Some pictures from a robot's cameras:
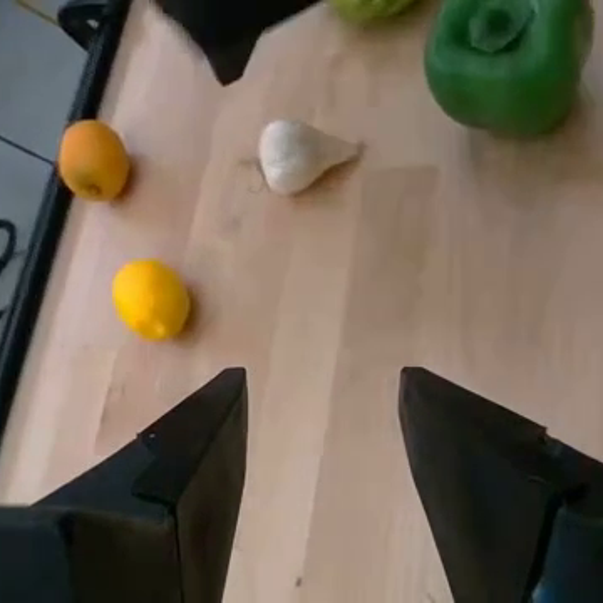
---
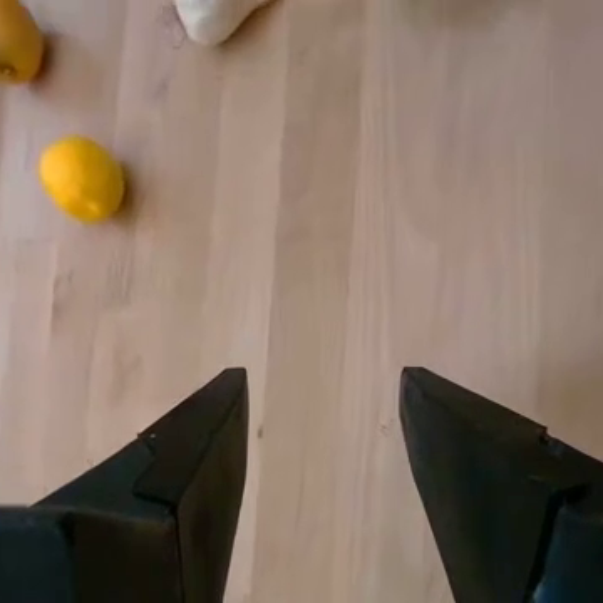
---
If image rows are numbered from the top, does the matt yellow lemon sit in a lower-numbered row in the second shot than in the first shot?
yes
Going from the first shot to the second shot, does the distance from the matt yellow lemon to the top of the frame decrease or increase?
decrease
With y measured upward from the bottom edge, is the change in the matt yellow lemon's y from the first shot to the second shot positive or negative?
positive
